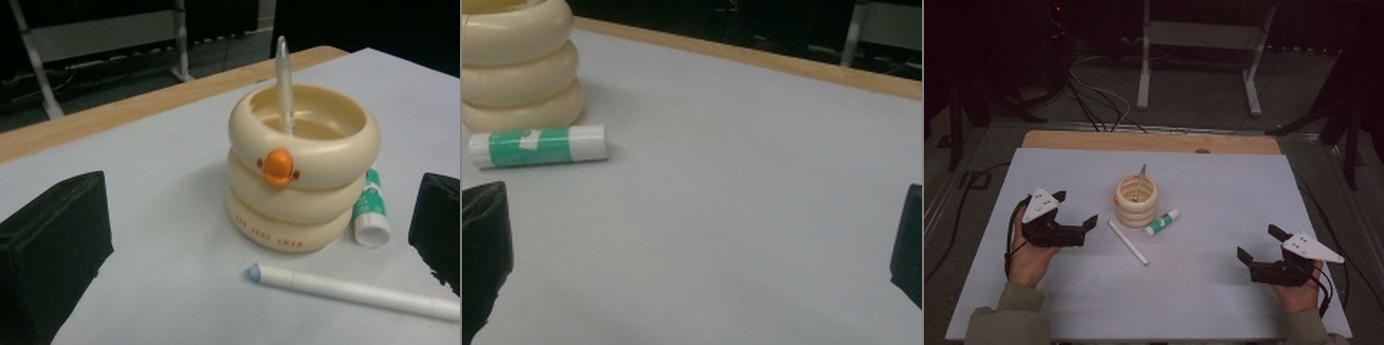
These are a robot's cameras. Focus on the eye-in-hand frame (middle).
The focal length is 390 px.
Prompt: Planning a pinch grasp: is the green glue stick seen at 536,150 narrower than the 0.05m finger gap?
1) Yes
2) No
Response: 1

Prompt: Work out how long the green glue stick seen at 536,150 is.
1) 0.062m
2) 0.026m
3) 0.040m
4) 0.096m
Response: 4

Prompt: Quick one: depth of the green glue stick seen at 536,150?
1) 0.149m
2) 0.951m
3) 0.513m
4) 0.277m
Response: 4

